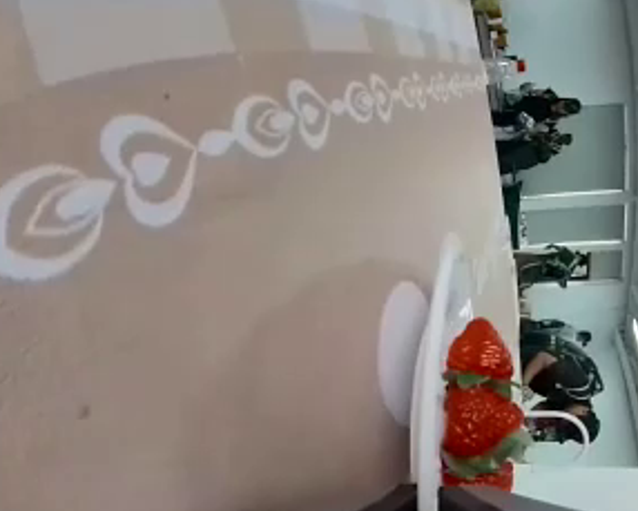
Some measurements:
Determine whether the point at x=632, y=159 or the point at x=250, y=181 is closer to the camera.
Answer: the point at x=250, y=181
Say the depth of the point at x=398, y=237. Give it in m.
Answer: 0.14 metres
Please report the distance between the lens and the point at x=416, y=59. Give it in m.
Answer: 0.17 metres
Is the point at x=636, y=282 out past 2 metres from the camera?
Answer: yes
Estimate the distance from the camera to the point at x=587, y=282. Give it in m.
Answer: 3.85 metres
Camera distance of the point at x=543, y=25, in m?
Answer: 3.62 metres
